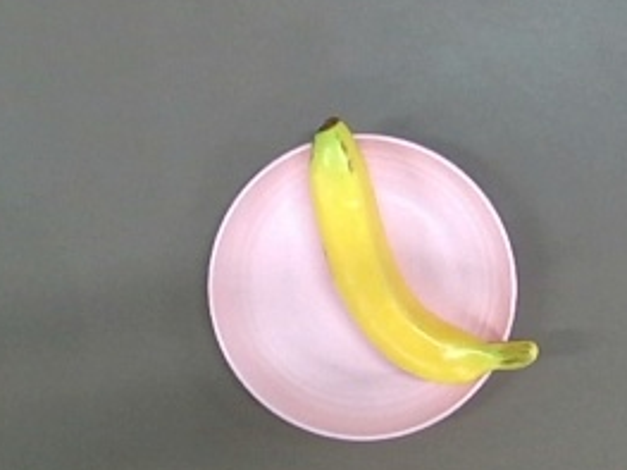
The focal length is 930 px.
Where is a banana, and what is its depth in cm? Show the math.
Position in the image: (377, 275)
Endpoints: (310, 178), (483, 378)
Size in the image = √((483 − 310)² + (378 − 178)²) = 264 px
Actual size ≈ 16.5 cm
Distance = focal length × actual size ÷ size in the image = 930 × 16.5 ÷ 264 = 58.1 cm
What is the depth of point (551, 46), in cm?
60.5
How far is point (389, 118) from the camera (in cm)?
60.8
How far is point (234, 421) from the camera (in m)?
0.619
